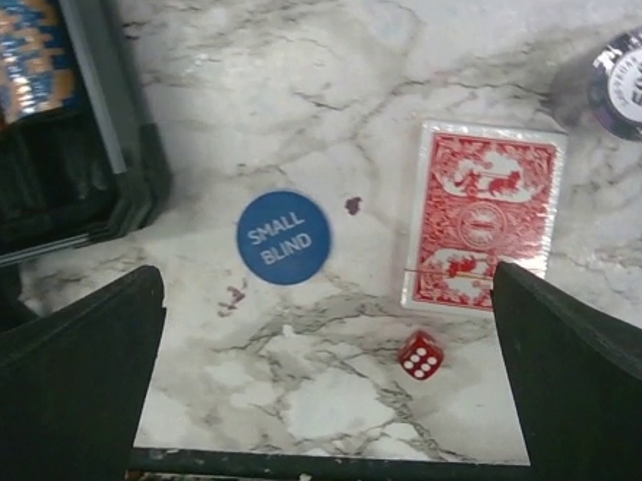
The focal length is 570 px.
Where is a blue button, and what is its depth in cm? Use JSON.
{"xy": [284, 237], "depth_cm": 29.0}
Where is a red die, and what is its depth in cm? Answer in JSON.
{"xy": [418, 356], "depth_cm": 27.6}
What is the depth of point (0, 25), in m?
0.247
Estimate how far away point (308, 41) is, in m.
0.276
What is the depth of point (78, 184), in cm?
29.0
